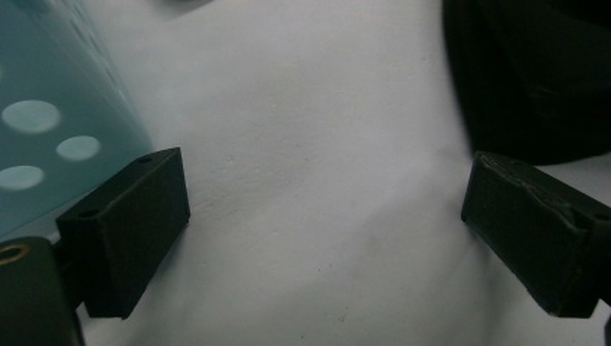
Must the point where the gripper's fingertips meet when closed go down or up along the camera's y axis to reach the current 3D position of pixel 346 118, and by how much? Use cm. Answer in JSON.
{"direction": "up", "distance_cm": 2.2}

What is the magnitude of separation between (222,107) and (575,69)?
0.136 m

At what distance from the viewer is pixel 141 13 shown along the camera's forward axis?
0.440ft

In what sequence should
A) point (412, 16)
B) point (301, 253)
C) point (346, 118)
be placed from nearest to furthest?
1. point (301, 253)
2. point (346, 118)
3. point (412, 16)

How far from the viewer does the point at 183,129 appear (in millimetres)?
111

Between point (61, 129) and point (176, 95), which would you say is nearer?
point (61, 129)

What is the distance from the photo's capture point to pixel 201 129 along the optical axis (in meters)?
0.111

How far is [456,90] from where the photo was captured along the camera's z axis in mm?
121

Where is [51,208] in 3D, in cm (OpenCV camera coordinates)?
(-7.8, 1.1, 9.5)

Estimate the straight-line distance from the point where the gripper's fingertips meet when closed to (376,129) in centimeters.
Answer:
2.4

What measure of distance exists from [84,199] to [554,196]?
0.316ft

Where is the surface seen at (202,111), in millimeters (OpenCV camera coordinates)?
(-38, -22, 114)

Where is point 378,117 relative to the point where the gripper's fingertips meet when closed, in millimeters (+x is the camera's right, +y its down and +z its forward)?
(17, -22, 3)

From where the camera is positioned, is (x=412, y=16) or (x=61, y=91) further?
(x=412, y=16)

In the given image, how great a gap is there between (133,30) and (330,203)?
110 mm

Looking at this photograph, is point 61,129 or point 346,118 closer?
point 61,129

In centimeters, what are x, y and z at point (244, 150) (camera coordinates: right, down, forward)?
(-2.1, -0.8, 10.8)

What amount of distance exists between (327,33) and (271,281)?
101 millimetres

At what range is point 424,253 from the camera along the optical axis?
0.308 feet

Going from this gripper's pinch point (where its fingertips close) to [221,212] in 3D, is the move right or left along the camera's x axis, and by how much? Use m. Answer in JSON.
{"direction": "left", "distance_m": 0.036}

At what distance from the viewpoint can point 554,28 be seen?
122 mm

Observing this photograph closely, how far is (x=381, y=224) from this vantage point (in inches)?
3.83

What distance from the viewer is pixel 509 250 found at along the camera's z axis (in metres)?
0.073

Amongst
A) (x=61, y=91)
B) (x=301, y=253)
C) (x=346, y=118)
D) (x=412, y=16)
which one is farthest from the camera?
(x=412, y=16)

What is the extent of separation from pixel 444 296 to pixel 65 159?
11.2 cm

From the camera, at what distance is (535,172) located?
0.074m

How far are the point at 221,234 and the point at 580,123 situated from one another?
0.132 meters
